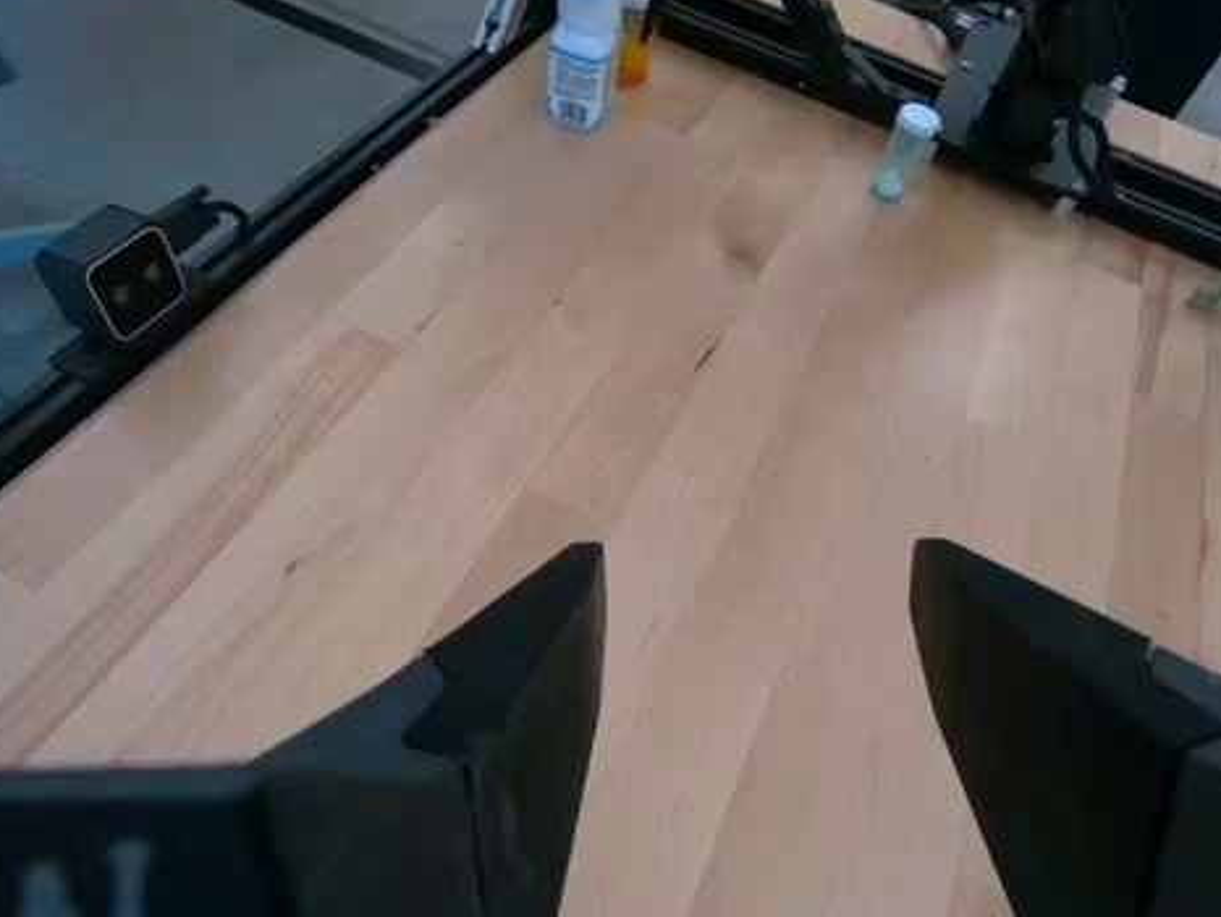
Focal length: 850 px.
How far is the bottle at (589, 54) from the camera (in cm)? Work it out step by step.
True size ≈ 4.0 cm
Endpoints: (550, 51), (613, 57)
Size in pixels = √((613 − 550)² + (57 − 51)²) = 63 px
Depth = focal length × true size / size in pixels = 850 × 4.0 / 63 = 54.0 cm
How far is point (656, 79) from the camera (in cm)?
62.8
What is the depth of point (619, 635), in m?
0.369
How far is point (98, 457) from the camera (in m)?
0.372
